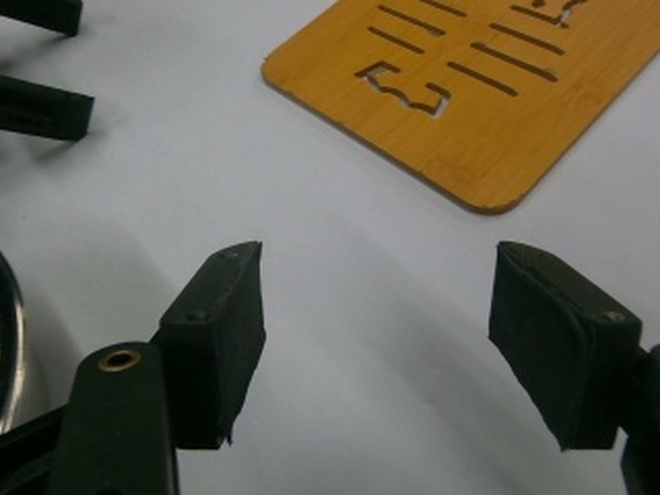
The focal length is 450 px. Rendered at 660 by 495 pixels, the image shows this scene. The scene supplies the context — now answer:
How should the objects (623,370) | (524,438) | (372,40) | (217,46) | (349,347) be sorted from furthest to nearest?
(217,46) > (372,40) > (349,347) > (524,438) > (623,370)

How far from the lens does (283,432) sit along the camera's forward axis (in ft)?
0.450

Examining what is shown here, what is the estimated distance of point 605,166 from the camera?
0.519 ft

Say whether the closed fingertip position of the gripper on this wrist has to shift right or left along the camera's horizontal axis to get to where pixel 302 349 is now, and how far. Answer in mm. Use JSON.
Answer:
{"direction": "left", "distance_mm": 21}

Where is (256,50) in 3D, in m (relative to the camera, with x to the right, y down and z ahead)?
(-0.037, -0.101, 0.229)

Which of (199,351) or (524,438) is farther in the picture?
(524,438)

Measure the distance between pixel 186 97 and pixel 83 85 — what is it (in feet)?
0.234

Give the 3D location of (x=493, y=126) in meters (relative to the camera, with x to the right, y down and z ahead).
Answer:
(0.064, -0.047, 0.172)

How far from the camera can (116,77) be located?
0.245m

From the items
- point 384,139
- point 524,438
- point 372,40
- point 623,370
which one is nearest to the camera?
point 623,370

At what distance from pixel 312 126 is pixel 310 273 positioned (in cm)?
7.0

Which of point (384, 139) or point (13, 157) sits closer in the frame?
point (384, 139)

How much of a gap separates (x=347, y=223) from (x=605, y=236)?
3.46 inches

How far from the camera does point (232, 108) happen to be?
212 mm

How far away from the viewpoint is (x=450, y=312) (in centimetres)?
14.5

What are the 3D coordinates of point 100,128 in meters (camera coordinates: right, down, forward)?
(-0.115, -0.060, 0.227)

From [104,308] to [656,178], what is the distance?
0.207 metres

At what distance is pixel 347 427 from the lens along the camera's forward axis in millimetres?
134

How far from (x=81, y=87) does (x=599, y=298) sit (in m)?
0.270

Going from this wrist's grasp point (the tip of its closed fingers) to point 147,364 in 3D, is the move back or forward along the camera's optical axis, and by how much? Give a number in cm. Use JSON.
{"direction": "back", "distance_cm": 4.5}

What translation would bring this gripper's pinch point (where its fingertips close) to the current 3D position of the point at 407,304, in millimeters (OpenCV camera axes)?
(14, 12, 37)

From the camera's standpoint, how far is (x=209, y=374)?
7.1 centimetres

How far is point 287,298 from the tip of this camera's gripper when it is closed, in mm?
55

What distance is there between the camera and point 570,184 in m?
0.158

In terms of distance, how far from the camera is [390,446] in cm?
12.9

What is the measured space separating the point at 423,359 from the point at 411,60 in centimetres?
13.3

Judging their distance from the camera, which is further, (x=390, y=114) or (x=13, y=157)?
(x=13, y=157)
